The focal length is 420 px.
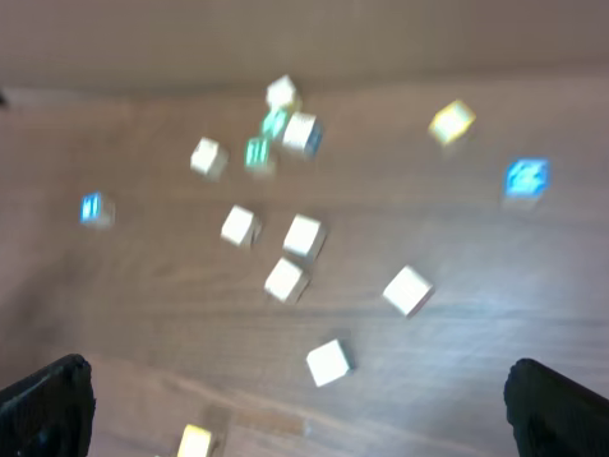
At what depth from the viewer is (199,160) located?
515mm

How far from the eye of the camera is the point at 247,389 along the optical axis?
0.430 m

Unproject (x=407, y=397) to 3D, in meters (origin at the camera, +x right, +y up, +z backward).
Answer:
(0.094, -0.154, -0.376)

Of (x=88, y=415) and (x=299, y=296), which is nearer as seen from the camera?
(x=88, y=415)

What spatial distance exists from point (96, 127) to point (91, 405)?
65.8cm

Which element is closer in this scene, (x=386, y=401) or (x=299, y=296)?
(x=386, y=401)

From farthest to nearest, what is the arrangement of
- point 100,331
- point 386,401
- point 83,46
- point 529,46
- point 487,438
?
point 83,46 → point 100,331 → point 529,46 → point 386,401 → point 487,438

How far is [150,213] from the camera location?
1.823 feet

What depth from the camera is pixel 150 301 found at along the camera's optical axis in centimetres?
50.9

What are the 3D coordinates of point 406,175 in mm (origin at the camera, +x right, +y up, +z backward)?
(111, 57, -447)

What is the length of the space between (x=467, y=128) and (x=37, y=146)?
2.204 ft

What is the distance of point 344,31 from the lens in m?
0.438

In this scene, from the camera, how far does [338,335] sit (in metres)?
0.416

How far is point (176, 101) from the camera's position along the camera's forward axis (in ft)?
2.002

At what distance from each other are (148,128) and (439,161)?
0.419m

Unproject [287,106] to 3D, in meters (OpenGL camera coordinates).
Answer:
(-0.020, 0.147, -0.498)

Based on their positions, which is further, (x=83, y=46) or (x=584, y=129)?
(x=83, y=46)

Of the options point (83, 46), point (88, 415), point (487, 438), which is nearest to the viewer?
point (88, 415)

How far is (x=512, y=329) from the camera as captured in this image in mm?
365

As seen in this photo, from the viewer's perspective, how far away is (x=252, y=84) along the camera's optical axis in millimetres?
568

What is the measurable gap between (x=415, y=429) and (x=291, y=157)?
32.1 centimetres

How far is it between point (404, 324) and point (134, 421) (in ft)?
1.042

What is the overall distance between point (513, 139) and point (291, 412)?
0.355 m
